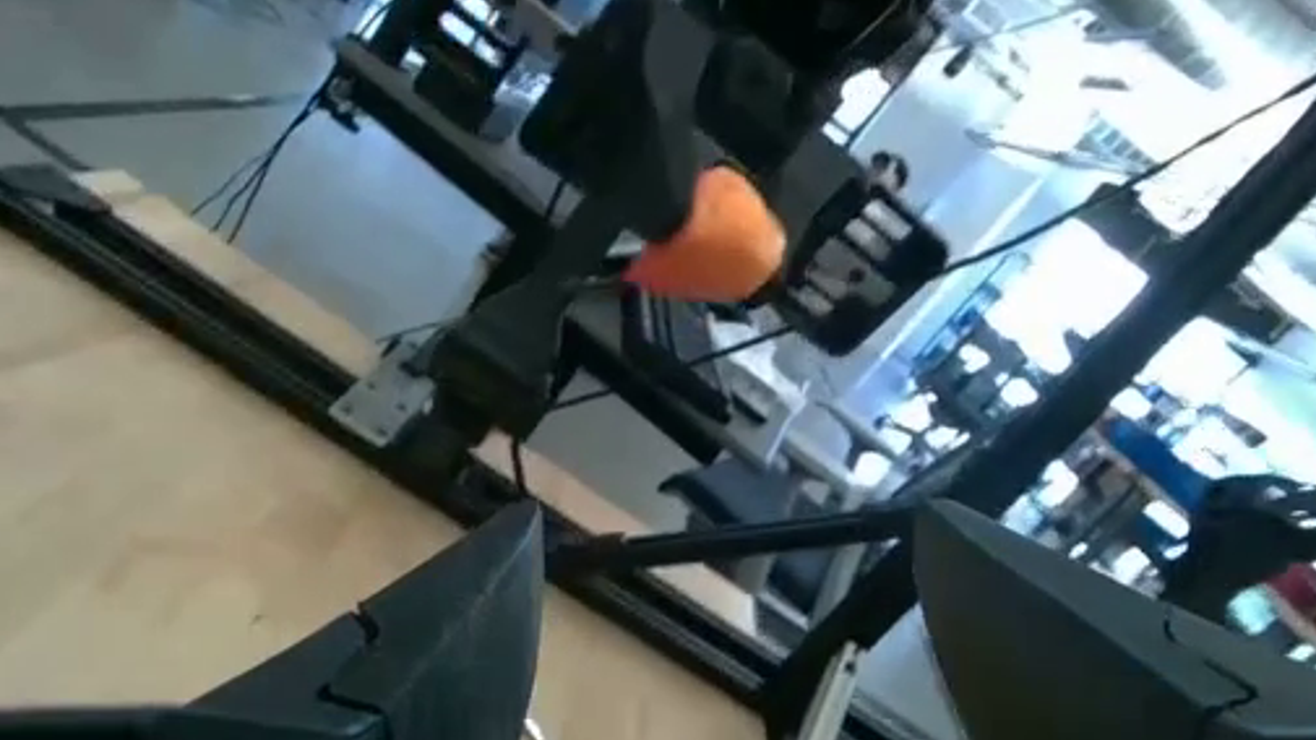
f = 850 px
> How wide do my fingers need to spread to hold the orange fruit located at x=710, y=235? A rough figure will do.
3 cm
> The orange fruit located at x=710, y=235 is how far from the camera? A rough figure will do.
19 cm
